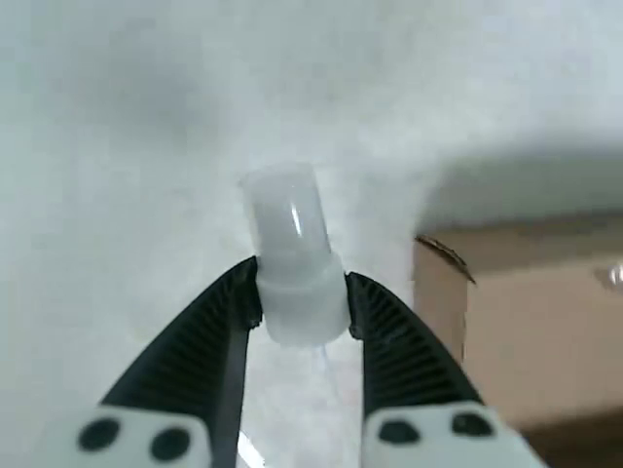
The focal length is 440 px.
1. Depth check: which is nearer the camera, pixel (375, 451) or the cardboard box located at (527, 322)?
Pixel (375, 451).
2. Depth check: which is nearer the camera, pixel (477, 27) or pixel (450, 446)?
Pixel (450, 446).
3. Depth check: which is nearer the camera, pixel (349, 365) or pixel (46, 314)?
Pixel (46, 314).
4. From where this photo was taken, how far away is pixel (556, 21)? No need to be exact. Spell it out.
One hundred eighty-seven millimetres.
5. Please give distance of the cardboard box located at (527, 322) from pixel (450, 446). No need to be exact. Spell it out.
One hundred seventy-eight millimetres.
6. Compute the depth of pixel (305, 159) in camera coordinates. No need to be exact. Spell it out.
One hundred eighty-three millimetres.
7. How far is it from pixel (305, 159) over to pixel (349, 365)? No need to be exact. Spell it out.
One hundred three millimetres.
8. Straight-line distance, pixel (46, 314) to pixel (477, 27)? No need to be exact. Spell it out.
Two hundred eleven millimetres.
